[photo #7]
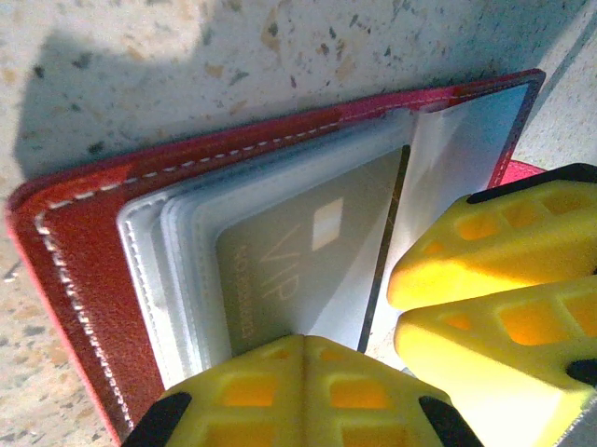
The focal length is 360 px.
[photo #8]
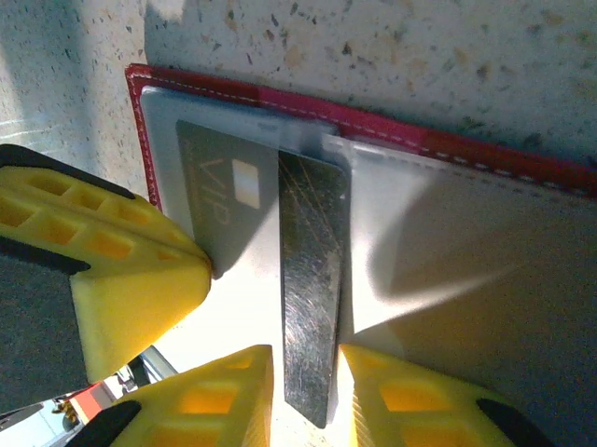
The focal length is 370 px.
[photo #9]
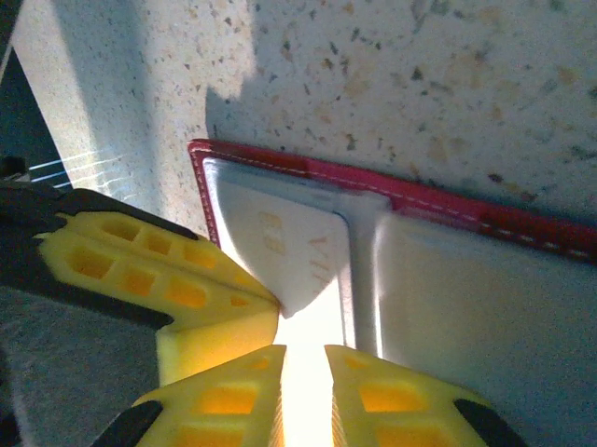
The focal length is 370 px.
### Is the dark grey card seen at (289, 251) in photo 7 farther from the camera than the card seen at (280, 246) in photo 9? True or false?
false

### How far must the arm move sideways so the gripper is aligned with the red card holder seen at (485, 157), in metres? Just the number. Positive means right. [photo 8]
+0.027

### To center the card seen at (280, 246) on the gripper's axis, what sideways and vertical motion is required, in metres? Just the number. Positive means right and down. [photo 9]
[-0.007, -0.023]

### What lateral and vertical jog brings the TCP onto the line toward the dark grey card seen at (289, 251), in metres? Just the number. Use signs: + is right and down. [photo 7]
[-0.003, -0.033]

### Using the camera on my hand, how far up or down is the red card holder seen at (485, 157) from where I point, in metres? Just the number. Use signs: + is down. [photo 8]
-0.057

